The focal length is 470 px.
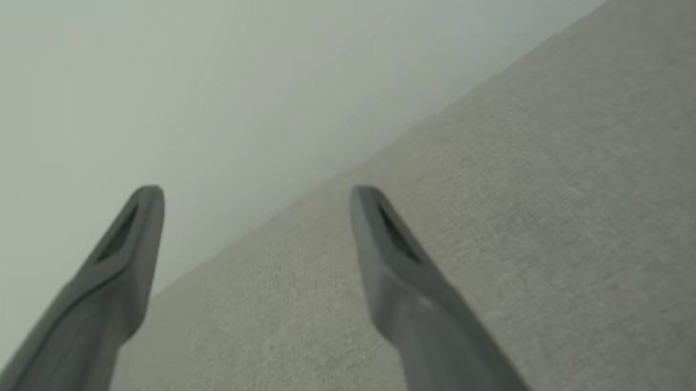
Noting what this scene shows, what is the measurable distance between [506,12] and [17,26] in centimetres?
61.9

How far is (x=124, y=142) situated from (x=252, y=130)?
0.188 metres

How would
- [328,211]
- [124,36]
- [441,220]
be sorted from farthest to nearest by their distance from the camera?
[124,36], [328,211], [441,220]

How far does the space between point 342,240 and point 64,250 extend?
56.8cm

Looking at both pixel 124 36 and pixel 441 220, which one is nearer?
pixel 441 220

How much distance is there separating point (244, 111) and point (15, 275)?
0.523 meters

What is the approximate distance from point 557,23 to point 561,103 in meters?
0.299

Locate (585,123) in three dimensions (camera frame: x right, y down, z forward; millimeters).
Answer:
(148, -46, 328)

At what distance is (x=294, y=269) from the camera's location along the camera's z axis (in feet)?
1.301

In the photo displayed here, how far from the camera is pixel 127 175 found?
2.124ft

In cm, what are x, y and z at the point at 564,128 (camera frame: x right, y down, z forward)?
(14.0, -4.5, 33.8)

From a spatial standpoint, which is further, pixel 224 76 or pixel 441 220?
pixel 224 76

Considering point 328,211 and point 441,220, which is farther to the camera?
point 328,211

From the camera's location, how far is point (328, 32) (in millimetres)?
578

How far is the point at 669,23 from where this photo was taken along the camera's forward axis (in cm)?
35.8

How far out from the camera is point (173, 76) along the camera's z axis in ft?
1.913

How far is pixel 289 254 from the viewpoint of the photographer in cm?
41.9

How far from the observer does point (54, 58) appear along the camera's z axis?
0.554 metres

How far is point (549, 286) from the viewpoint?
0.257 meters

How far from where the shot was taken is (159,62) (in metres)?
0.572

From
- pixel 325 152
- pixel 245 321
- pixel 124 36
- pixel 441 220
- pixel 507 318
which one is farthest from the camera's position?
pixel 325 152

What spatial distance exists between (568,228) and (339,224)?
0.180 meters

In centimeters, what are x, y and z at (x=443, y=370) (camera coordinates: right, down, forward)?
(1.3, 2.5, 7.2)
